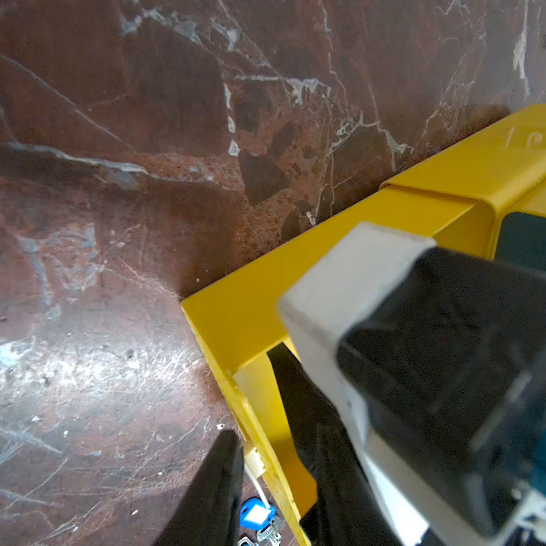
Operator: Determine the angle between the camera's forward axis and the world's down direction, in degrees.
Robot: 41
